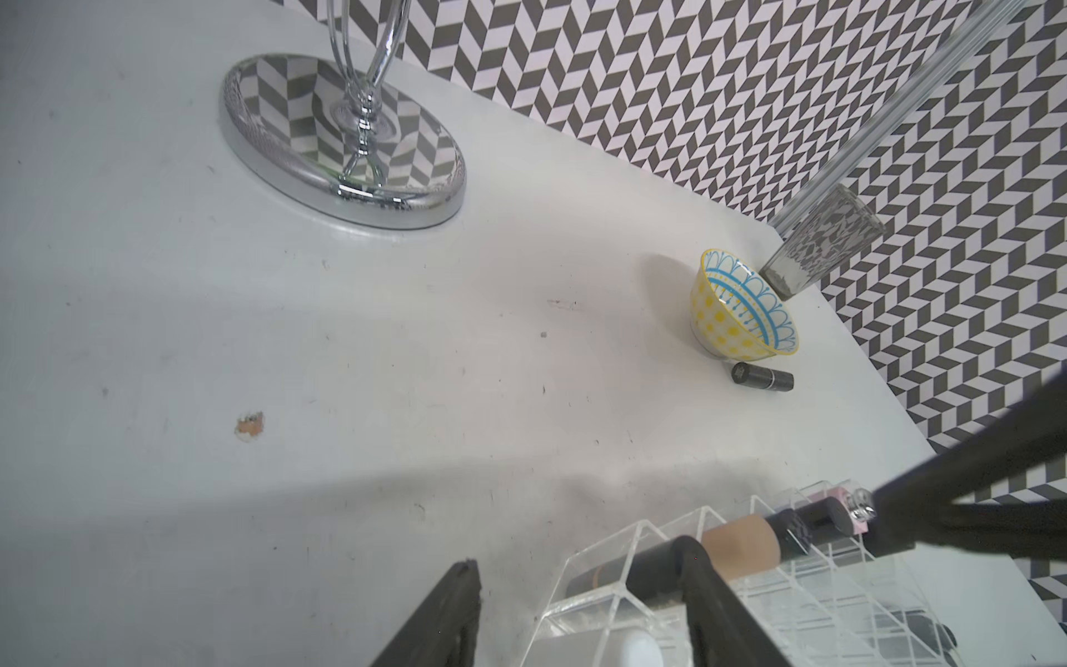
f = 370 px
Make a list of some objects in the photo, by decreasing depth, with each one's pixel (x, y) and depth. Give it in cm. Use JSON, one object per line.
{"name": "clear glass container", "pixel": [839, 225], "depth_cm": 48.4}
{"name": "yellow patterned bowl", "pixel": [735, 314], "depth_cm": 40.8}
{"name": "round chrome stand", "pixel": [338, 140], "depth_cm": 25.1}

